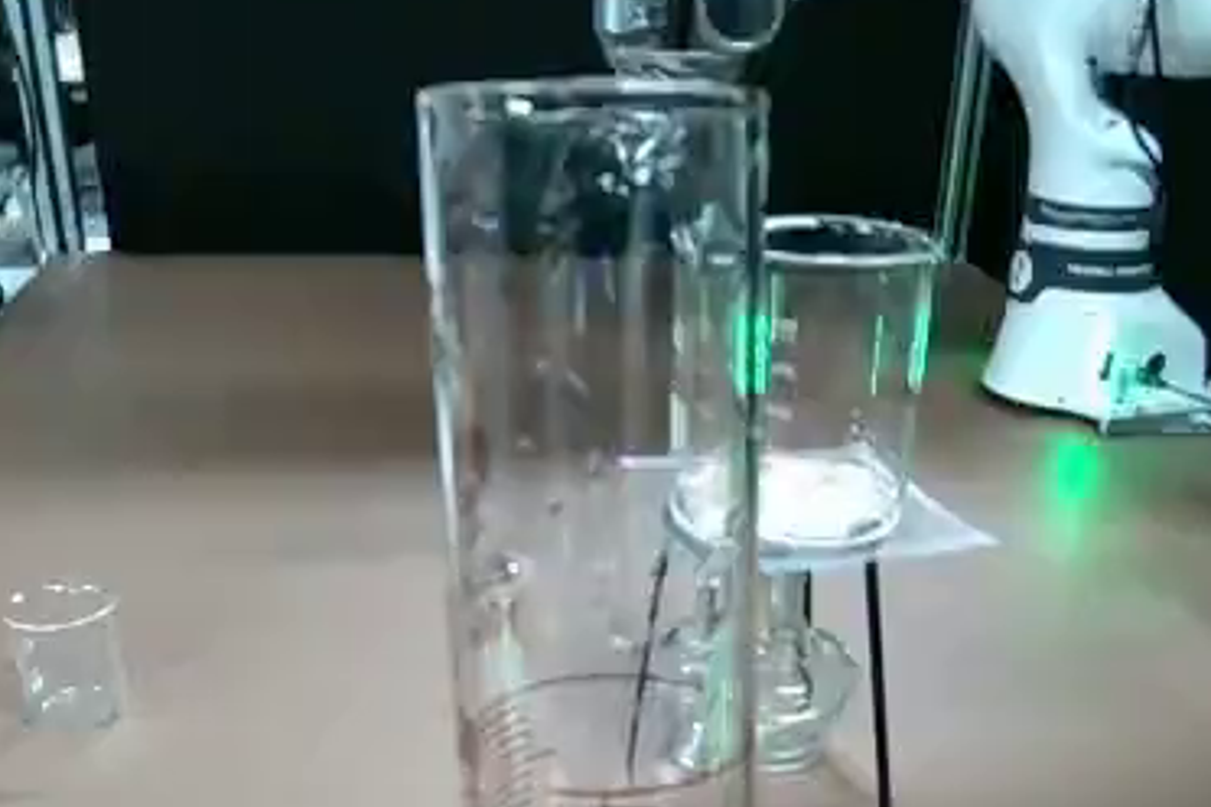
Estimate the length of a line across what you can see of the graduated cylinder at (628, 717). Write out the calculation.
Actual size ≈ 2.9 cm
Opposite edges: (457, 717), (753, 717)
Size in the image = 753 - 457 = 296 px
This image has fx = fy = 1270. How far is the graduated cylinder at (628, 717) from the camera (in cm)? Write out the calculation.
Distance from the camera = focal length · actual size / size in the image = 1270 · 2.9 / 296 = 12.4 cm
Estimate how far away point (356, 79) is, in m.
1.512
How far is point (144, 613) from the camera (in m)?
0.712
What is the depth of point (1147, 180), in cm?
106.0
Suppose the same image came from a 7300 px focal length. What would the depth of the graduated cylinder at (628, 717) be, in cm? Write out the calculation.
Distance from the camera = focal length · actual size / size in the image = 7300 · 2.9 / 296 = 71.5 cm
